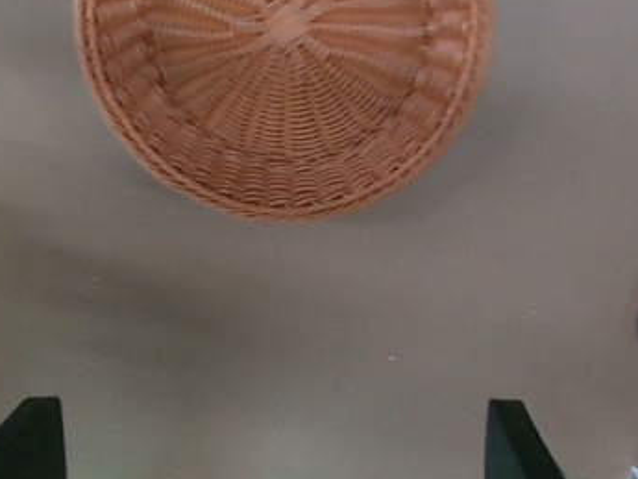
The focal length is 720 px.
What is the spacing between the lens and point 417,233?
0.613 metres

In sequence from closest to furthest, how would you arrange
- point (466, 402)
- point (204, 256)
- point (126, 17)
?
1. point (126, 17)
2. point (204, 256)
3. point (466, 402)

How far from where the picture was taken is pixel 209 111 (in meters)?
0.563

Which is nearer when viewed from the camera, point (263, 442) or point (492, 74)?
point (492, 74)

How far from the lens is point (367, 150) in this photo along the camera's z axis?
0.561 meters

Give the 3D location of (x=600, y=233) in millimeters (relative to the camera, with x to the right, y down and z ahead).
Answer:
(239, -5, 605)

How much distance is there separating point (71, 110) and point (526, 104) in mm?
369

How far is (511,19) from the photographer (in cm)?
53.5

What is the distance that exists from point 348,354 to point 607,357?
9.25 inches

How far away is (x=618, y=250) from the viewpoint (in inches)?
24.05

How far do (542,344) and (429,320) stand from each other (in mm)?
105

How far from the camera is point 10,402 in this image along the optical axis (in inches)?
27.80

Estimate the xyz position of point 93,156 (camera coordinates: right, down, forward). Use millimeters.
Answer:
(-188, -70, 599)

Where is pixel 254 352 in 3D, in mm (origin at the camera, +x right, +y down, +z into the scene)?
(-59, 102, 670)

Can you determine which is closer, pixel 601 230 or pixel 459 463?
pixel 601 230

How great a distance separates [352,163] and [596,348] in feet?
0.946

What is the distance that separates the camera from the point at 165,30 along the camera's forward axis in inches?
21.27

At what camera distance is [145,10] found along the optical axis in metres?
0.534

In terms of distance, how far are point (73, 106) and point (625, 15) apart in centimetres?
44.3

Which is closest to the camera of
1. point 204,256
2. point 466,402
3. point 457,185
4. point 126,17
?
point 126,17

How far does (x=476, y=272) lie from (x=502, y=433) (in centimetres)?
50.1

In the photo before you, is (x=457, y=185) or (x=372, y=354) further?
(x=372, y=354)

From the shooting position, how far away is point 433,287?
634 mm
